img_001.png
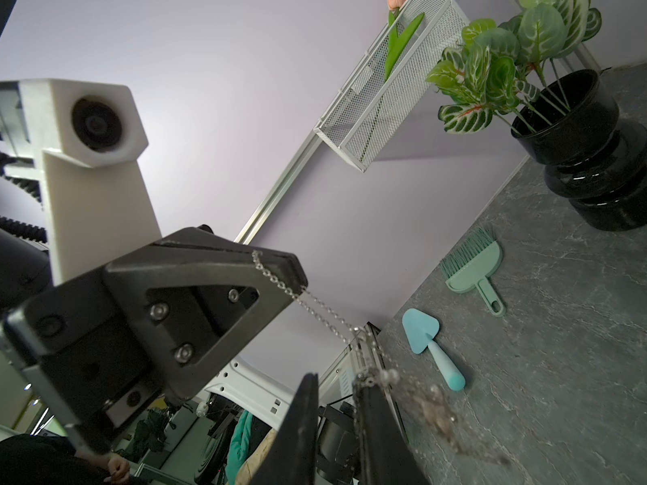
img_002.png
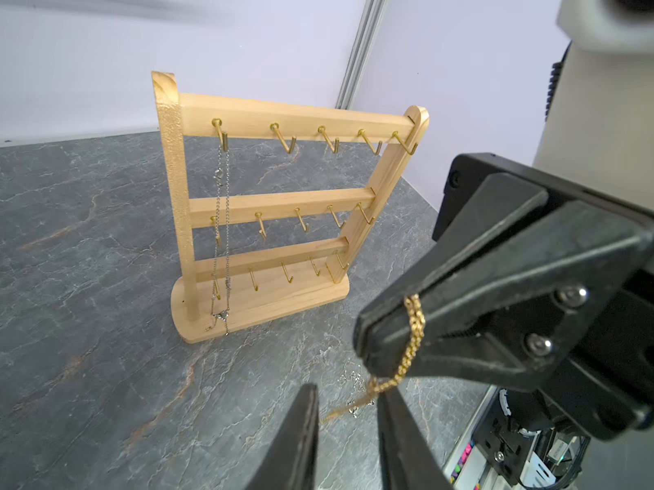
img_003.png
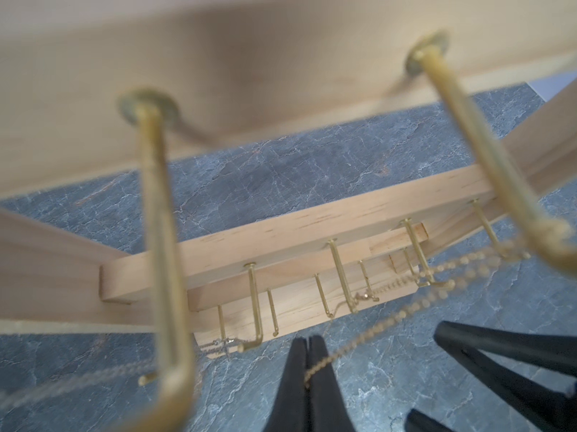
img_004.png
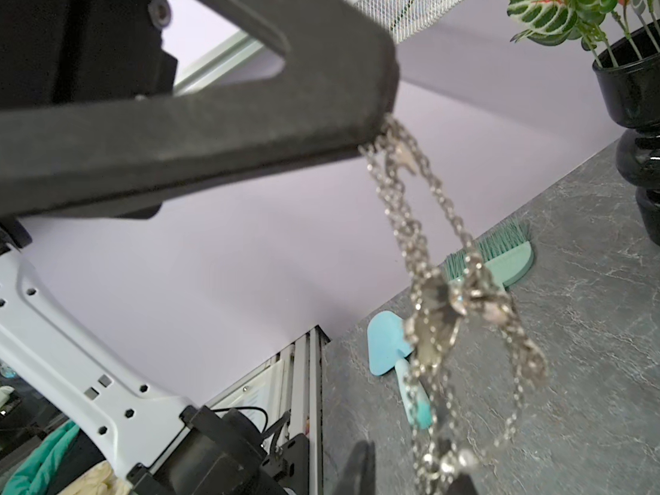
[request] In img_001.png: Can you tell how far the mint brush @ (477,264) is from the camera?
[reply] Measured from the camera, the mint brush @ (477,264) is 497 mm away.
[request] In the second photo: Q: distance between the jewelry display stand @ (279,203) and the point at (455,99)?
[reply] The 3D distance between the jewelry display stand @ (279,203) and the point at (455,99) comes to 575 mm.
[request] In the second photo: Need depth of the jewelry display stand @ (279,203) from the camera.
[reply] The camera sees the jewelry display stand @ (279,203) at a depth of 280 mm.
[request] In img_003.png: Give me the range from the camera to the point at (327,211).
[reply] The distance between the lens and the point at (327,211) is 117 mm.
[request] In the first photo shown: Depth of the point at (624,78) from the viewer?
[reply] The distance between the lens and the point at (624,78) is 448 mm.
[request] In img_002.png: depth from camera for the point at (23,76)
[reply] From where the picture was taken, the point at (23,76) is about 437 mm away.
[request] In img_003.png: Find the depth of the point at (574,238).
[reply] From the lens, the point at (574,238) is about 291 mm away.
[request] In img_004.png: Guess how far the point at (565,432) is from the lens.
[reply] From the lens, the point at (565,432) is about 287 mm away.
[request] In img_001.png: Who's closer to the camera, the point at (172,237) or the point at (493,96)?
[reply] Of the point at (172,237) and the point at (493,96), the one in front from the camera's view is the point at (172,237).
